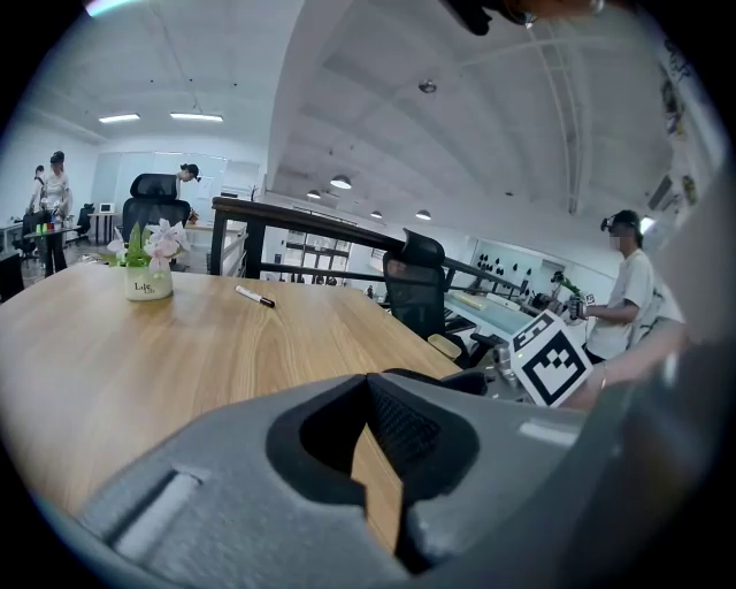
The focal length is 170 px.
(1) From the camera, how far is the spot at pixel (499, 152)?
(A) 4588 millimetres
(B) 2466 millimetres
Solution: B
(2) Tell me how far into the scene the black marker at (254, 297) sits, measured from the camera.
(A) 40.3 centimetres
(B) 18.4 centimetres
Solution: A
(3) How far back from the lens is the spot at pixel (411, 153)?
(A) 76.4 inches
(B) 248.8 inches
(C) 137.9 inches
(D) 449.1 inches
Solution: C
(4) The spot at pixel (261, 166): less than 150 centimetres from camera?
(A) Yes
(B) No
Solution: B
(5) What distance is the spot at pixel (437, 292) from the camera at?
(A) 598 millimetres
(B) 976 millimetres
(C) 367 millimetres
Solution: B
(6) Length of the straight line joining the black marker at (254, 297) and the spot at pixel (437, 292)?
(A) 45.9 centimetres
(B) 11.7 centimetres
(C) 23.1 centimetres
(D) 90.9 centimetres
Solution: D
